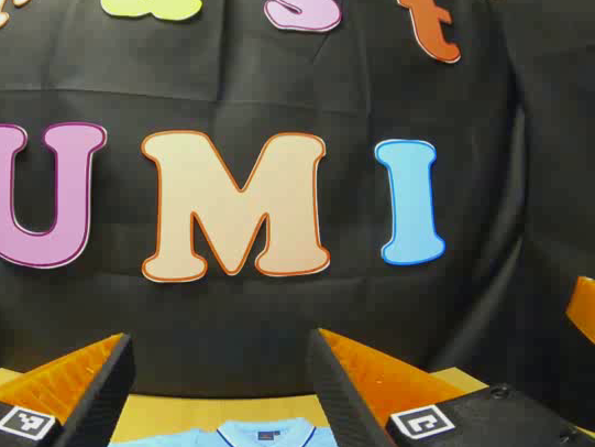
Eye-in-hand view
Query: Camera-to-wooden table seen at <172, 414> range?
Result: Looks like 546 millimetres.
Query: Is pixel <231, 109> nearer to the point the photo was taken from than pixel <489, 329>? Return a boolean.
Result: true
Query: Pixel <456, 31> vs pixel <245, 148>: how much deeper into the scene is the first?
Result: That's about 145 millimetres.
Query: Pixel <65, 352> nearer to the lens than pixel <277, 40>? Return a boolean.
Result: true
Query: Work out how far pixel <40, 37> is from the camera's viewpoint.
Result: 524 millimetres, roughly.
